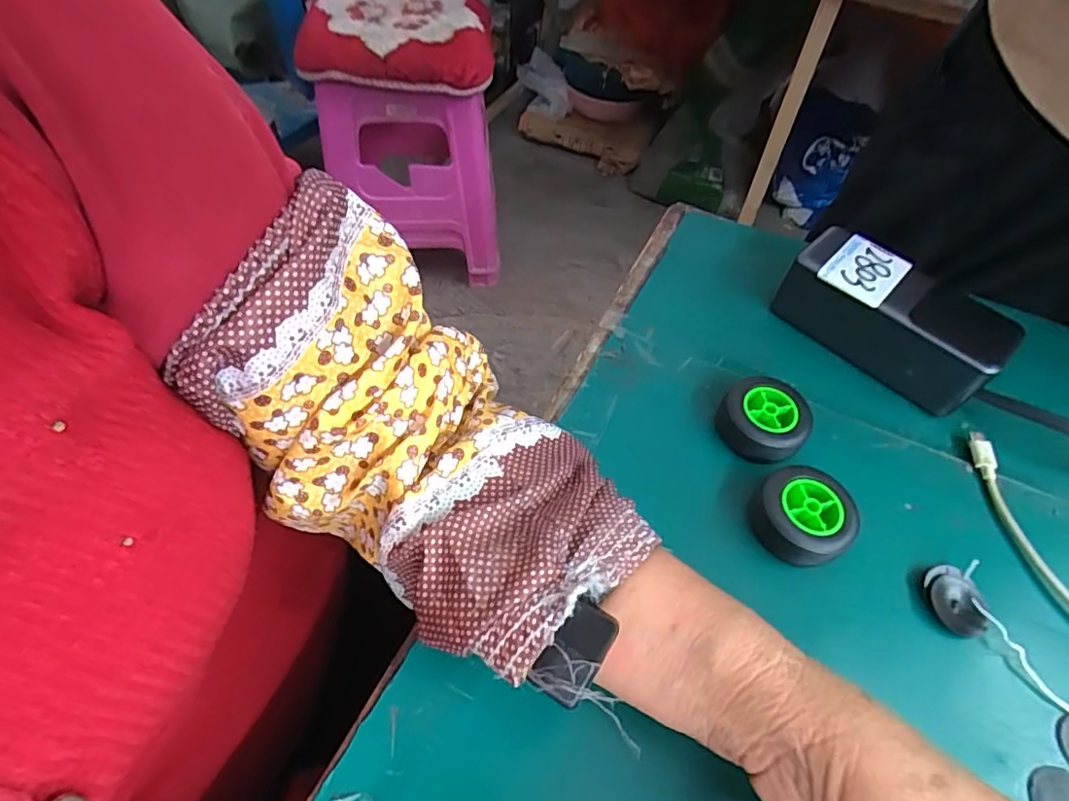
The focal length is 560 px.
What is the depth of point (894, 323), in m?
0.34
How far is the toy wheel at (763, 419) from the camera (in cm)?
32.5
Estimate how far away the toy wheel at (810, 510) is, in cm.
29.3
